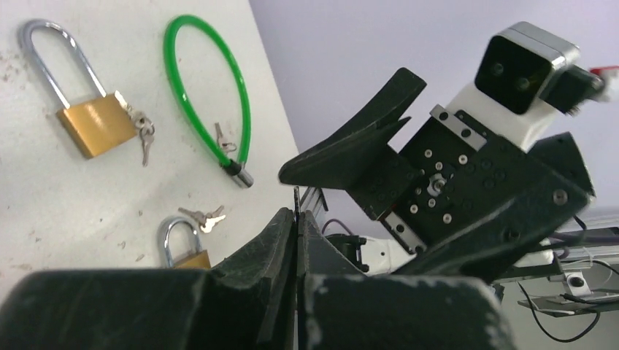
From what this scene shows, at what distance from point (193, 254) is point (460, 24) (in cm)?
66.5

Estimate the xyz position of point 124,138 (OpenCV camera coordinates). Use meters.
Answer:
(-0.178, -0.039, 0.305)

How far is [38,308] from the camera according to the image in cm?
3.1

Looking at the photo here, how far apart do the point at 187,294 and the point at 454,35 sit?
2.509 feet

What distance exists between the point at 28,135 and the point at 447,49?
0.71m

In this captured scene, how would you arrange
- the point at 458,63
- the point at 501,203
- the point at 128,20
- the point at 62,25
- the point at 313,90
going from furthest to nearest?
the point at 313,90 > the point at 458,63 > the point at 128,20 > the point at 62,25 > the point at 501,203

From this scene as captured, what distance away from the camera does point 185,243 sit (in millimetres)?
371

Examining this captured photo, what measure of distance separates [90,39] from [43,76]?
0.07 m

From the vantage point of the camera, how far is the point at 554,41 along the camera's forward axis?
0.18 m

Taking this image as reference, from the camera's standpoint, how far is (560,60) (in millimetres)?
170

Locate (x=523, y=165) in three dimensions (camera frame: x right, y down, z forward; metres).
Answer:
(0.126, -0.008, 0.183)

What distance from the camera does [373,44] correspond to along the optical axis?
2.286 feet

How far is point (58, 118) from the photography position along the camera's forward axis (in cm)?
26.4

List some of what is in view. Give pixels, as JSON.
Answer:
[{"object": "green cable lock", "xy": [212, 109]}, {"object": "key", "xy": [295, 198]}]

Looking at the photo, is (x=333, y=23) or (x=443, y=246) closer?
(x=443, y=246)

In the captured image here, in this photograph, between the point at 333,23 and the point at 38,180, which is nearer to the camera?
the point at 38,180

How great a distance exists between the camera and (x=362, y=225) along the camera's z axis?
0.89m

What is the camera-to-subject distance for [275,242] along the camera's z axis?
0.326 feet
